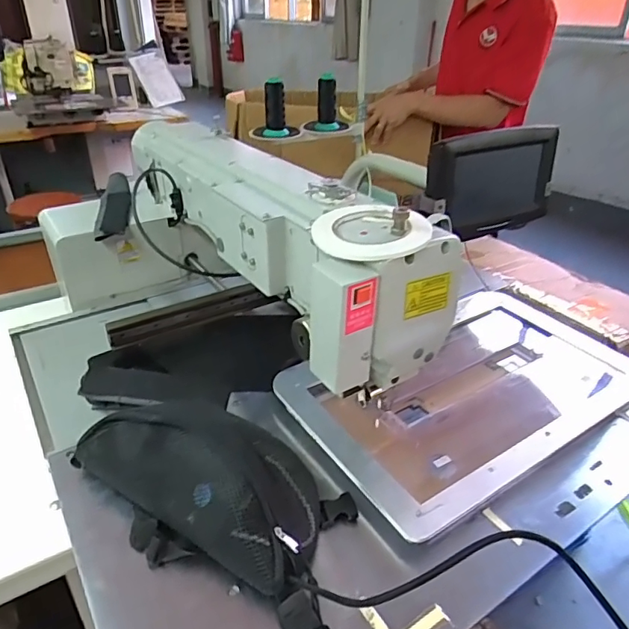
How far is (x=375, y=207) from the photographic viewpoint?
0.543 metres

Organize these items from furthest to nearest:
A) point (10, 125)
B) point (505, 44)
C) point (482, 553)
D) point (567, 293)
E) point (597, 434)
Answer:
1. point (10, 125)
2. point (505, 44)
3. point (567, 293)
4. point (597, 434)
5. point (482, 553)

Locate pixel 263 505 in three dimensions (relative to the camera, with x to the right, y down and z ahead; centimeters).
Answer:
(-4.6, 17.2, 46.1)

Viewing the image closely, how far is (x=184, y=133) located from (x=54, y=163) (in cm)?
206.1

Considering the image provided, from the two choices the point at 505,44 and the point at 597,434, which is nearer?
the point at 597,434

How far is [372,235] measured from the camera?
1.669 feet

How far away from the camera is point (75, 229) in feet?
2.744

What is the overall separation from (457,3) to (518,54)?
269 mm

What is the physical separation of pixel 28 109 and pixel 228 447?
244.9 cm

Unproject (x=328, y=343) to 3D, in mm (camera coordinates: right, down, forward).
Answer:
(14, 28, 499)

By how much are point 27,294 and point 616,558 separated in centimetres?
161.2

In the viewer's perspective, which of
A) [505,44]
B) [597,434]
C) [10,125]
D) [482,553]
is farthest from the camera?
[10,125]

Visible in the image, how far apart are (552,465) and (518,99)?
1076 millimetres

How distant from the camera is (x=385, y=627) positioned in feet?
1.410

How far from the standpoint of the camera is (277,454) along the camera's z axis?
552 millimetres

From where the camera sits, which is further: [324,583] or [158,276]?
[158,276]

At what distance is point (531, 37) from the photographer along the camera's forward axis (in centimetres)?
122.0

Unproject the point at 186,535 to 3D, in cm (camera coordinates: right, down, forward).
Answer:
(-12.1, 20.8, 48.0)

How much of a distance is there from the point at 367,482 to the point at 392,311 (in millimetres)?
184

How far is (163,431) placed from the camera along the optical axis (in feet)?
1.691

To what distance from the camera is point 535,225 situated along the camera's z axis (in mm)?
2688

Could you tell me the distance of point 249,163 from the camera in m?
0.725

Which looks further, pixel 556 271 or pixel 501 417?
pixel 556 271
